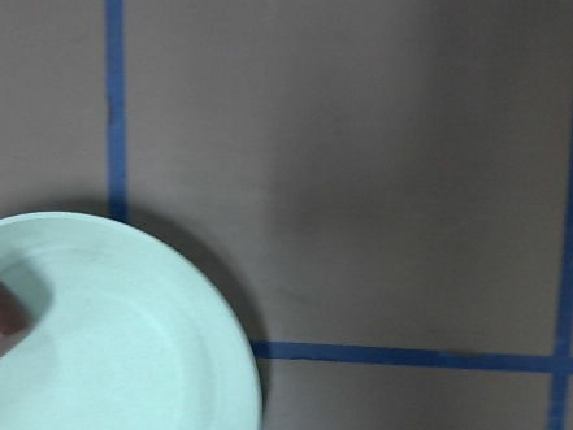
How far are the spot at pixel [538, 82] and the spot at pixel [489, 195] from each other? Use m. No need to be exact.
0.06 meters
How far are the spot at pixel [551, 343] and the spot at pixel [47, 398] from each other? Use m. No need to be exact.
0.28 meters
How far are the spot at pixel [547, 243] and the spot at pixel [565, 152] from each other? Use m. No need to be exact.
0.05 meters
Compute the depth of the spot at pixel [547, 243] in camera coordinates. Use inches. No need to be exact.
13 inches
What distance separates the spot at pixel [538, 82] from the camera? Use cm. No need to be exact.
32 centimeters
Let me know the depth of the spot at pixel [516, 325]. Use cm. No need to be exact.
33 centimeters
